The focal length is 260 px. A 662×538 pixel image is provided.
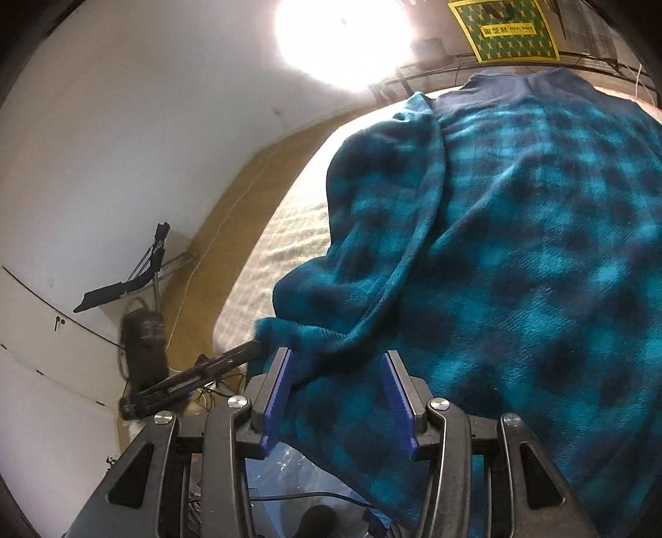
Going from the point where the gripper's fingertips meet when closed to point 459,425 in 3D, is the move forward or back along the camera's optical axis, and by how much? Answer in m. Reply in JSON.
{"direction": "back", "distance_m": 0.068}

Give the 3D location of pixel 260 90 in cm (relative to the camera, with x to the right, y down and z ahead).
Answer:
(-55.2, -155.9, 151.6)

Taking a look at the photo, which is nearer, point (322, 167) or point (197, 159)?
point (322, 167)

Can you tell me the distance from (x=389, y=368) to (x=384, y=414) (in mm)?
69

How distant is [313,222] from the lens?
37.2 centimetres

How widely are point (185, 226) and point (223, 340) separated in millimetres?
2166

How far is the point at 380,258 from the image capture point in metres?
0.23

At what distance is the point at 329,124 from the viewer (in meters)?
1.50

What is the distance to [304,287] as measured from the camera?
0.25 meters

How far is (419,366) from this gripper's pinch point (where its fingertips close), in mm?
70

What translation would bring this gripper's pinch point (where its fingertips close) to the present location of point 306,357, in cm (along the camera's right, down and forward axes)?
(-2.1, 2.1, 7.9)

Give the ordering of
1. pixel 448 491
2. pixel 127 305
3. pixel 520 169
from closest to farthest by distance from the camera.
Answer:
pixel 448 491, pixel 520 169, pixel 127 305

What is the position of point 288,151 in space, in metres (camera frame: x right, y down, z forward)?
(-0.321, -1.032, 1.708)

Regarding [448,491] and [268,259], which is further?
[268,259]

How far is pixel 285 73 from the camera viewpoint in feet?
4.26

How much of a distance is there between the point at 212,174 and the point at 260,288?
7.383ft

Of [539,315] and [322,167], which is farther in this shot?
[322,167]

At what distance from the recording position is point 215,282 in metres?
1.35

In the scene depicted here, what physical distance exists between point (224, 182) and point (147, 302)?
1.36 metres

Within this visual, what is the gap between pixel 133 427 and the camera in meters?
0.20

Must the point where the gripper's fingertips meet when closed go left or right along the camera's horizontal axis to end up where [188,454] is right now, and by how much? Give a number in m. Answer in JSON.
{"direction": "left", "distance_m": 0.050}

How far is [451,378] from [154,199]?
2.47 metres

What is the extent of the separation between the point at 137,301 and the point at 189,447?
98.19 inches

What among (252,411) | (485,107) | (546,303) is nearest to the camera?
(252,411)

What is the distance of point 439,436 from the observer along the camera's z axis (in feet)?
0.20

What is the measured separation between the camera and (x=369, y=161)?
1.005ft

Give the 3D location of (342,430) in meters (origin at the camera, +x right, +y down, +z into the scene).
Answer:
(0.008, 0.099, 0.160)
